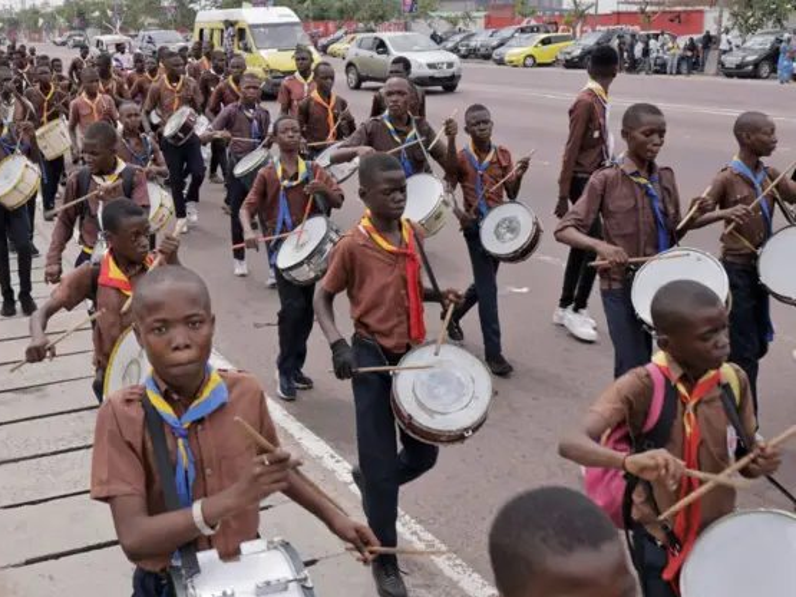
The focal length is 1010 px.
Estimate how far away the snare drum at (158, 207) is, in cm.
766.8
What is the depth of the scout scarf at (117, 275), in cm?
488.3
